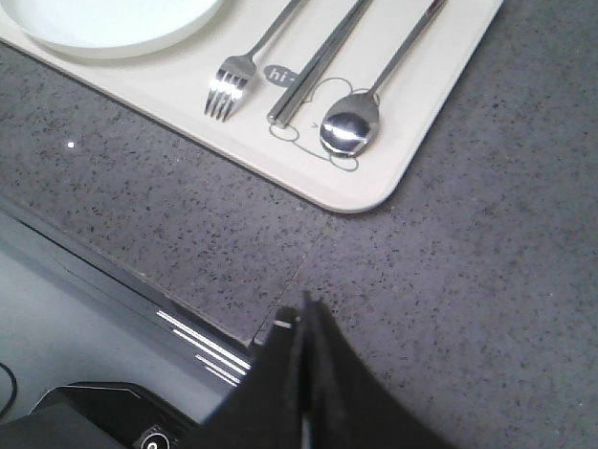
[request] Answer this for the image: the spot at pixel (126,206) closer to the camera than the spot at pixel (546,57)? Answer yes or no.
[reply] Yes.
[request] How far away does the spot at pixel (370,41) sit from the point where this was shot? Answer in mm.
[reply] Approximately 365 mm.
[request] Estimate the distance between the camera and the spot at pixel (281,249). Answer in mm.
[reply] Approximately 288 mm.
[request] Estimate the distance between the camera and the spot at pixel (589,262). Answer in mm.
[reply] Approximately 288 mm.
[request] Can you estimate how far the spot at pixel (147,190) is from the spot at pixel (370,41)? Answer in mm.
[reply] Approximately 204 mm.
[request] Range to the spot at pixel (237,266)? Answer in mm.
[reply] Approximately 282 mm.
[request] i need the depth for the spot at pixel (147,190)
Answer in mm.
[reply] Approximately 303 mm.
